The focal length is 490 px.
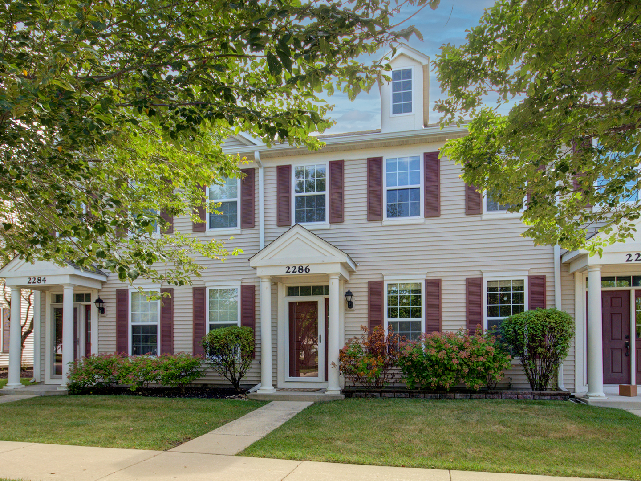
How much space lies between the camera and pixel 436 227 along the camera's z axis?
10.9 metres

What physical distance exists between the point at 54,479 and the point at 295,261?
6.05m

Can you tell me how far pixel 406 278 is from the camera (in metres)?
10.9

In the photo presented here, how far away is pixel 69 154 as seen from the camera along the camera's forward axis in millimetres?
5062

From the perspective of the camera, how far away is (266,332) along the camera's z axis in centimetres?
1040

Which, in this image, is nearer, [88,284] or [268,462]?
[268,462]

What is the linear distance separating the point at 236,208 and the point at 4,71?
7707 mm

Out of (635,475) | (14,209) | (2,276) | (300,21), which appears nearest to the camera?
(300,21)

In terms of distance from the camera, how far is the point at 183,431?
7.11 meters

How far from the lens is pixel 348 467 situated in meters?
5.38

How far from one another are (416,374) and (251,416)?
3495 mm

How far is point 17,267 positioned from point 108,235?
19.1 feet

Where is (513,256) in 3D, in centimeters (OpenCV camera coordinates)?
(412, 35, 1045)

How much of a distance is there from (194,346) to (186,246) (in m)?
2.97

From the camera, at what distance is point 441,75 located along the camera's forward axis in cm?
648

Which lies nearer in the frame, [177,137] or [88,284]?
[177,137]

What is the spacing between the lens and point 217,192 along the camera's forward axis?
1213 cm

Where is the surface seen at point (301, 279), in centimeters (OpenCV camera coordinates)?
(-46, 91, 1136)

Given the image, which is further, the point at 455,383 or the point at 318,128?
the point at 455,383

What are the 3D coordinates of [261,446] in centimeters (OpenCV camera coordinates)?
(-76, 265, 625)

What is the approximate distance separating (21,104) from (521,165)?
5.74 m

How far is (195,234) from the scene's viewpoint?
12090 mm

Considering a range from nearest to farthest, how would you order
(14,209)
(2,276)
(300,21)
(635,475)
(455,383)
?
(300,21)
(635,475)
(14,209)
(455,383)
(2,276)
